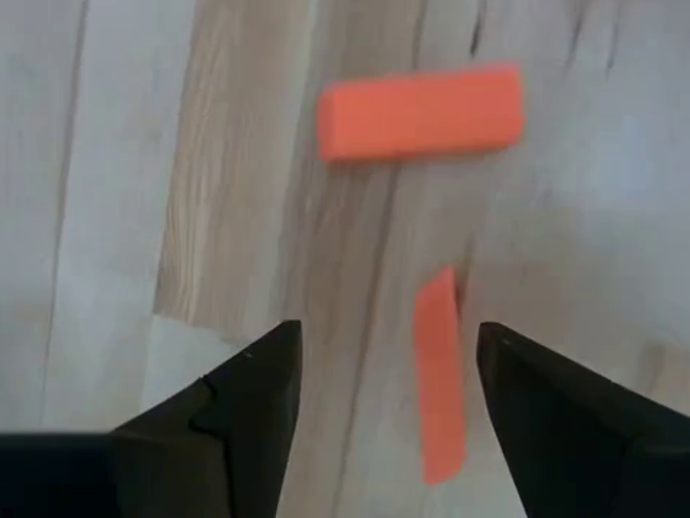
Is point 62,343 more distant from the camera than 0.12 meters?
yes
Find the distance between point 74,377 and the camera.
0.177 meters
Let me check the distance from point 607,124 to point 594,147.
0.007 meters
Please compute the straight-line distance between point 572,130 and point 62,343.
0.191 meters
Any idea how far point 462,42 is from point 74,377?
0.180 meters
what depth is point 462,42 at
0.136 meters
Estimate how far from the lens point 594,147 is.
0.128 meters
